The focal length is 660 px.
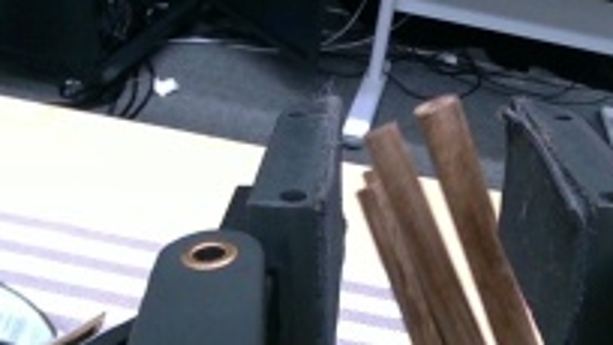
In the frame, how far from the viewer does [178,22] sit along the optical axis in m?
1.97

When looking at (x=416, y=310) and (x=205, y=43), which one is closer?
(x=416, y=310)

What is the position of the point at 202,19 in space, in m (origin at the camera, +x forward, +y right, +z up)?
(2.117, -0.328, 0.495)

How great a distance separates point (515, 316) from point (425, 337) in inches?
0.55

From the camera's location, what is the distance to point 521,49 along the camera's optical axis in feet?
6.90

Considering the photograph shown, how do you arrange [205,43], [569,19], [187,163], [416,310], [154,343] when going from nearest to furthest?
[154,343]
[416,310]
[187,163]
[569,19]
[205,43]

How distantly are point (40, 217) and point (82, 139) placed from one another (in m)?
0.09

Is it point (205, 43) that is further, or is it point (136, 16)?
point (205, 43)

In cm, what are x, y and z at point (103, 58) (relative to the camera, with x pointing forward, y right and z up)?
(167.8, -50.3, 28.9)

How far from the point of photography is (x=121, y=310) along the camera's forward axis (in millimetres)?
376

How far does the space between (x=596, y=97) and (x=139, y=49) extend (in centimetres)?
140.3

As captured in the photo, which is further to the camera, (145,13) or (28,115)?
(145,13)

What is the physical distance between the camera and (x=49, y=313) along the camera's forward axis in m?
0.37

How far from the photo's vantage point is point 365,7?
6.582 feet

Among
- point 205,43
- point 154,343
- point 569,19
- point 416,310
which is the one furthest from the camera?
point 205,43

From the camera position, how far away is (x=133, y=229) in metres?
0.43

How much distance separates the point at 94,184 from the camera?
1.516ft

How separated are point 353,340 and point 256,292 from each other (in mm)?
317

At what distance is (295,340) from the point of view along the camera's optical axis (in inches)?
3.12

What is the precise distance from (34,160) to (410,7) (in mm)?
1482

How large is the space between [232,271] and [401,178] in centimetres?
3.5

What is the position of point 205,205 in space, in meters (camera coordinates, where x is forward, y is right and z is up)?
(0.454, -0.067, -0.022)

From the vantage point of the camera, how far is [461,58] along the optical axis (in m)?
2.12
